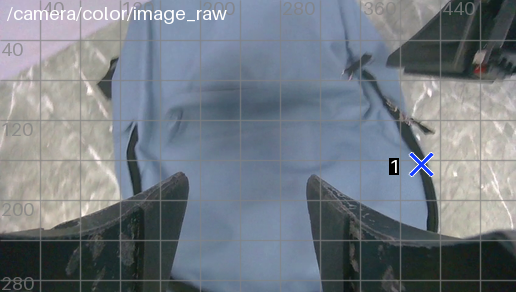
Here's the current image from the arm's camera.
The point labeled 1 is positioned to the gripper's right.
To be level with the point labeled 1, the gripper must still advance 6.8 centimetres.
